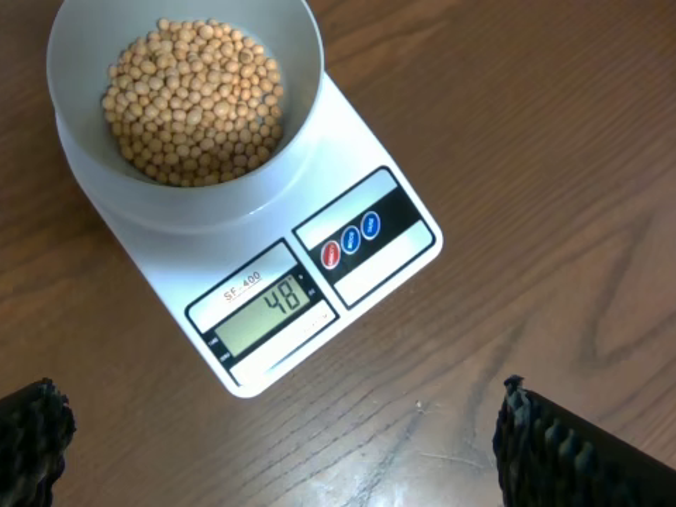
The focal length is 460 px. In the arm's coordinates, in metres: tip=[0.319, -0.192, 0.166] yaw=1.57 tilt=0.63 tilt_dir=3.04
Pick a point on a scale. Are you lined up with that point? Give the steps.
Scale: pixel (265, 282)
Spot straight below the gripper: (262, 365)
Gap right in the image ≈ 0.001 m
Gap up in the image ≈ 0.044 m
Image right, in the arm's axes = (cos(yaw), sin(yaw)) = (cos(1.57), sin(1.57)) = (0.001, 1.000)
Image up, in the arm's axes = (-sin(yaw), cos(yaw)) = (-1.000, 0.001)
Move = gap right × image right + gap up × image up = 0.001 × (0.001, 1.000) + 0.044 × (-1.000, 0.001) = (-0.044, 0.001) m
Goal = tip + move = (0.319, -0.192) + (-0.044, 0.001) = (0.275, -0.191) m
Distance to move = √((-0.044)² + 0.001²) = 0.044 m
Lined up (within 0.02 m)? 0.044 ≥ 0.02, so no
